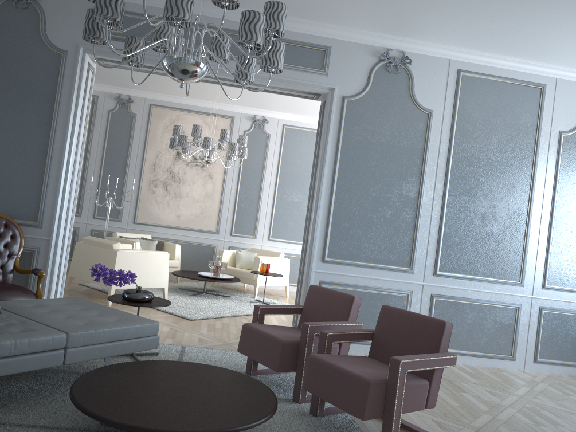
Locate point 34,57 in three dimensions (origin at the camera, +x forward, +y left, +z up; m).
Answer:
(4.04, 2.03, 1.27)

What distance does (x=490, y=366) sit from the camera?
4.52 m

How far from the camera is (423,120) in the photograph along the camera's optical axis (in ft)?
14.6

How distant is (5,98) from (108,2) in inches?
94.3

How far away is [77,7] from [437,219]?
11.5 feet

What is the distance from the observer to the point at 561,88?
462 centimetres

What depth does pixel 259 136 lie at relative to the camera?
26.0 ft

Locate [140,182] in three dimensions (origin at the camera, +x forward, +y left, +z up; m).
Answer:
(7.68, 2.23, 0.51)

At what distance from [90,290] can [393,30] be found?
423cm

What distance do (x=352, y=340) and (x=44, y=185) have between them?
2738 millimetres

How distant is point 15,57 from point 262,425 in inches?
135

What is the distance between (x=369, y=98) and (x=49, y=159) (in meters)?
2.70

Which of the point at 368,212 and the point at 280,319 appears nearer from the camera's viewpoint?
the point at 368,212

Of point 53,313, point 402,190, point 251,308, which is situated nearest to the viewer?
point 53,313

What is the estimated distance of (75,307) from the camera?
304 centimetres

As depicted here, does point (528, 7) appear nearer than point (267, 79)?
Yes

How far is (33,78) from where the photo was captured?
13.3ft

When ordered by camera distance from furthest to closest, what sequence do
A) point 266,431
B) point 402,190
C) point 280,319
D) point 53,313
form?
1. point 280,319
2. point 402,190
3. point 53,313
4. point 266,431

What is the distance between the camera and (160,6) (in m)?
4.17

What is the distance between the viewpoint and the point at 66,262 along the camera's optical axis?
4301 millimetres

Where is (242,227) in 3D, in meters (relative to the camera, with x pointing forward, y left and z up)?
(7.88, 0.70, -0.17)

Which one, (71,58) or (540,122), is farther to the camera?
(540,122)

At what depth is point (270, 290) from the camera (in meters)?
7.72
